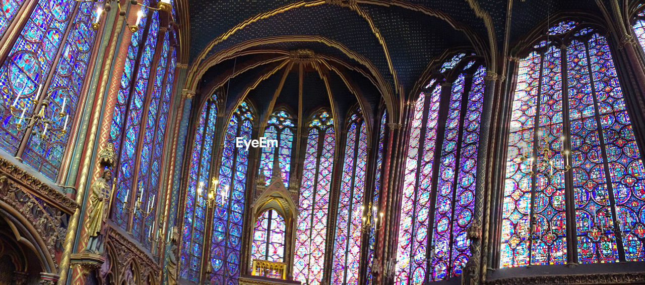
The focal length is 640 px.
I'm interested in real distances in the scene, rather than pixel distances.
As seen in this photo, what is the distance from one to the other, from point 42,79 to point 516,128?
11.4 metres

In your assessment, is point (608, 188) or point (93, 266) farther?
point (608, 188)

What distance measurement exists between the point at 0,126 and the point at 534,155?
11816 millimetres

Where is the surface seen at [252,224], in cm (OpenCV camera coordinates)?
(-237, 279, 2175)

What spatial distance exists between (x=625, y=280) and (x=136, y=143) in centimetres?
1087

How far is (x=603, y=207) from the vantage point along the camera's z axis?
13977 millimetres

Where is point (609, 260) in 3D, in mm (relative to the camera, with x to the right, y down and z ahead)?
(5986, 2445, 13352)

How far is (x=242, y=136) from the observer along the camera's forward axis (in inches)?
950

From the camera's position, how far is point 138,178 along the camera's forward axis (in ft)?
49.6

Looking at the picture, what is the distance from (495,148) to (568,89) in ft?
7.82

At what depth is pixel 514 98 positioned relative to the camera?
677 inches

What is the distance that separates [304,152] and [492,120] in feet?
30.3

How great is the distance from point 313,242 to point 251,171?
137 inches

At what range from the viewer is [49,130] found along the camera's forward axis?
10898 millimetres

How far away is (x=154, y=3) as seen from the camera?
49.6 feet

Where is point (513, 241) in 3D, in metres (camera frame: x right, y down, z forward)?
(4.46, 2.30, 14.96)

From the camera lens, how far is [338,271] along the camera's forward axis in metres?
21.6

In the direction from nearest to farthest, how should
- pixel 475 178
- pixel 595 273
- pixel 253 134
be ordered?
pixel 595 273 → pixel 475 178 → pixel 253 134

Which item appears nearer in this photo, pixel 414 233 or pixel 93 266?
pixel 93 266

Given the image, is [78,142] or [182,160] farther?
[182,160]

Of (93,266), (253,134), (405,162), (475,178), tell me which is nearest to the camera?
(93,266)

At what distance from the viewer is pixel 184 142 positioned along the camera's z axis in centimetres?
2039

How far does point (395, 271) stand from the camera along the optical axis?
1830 cm
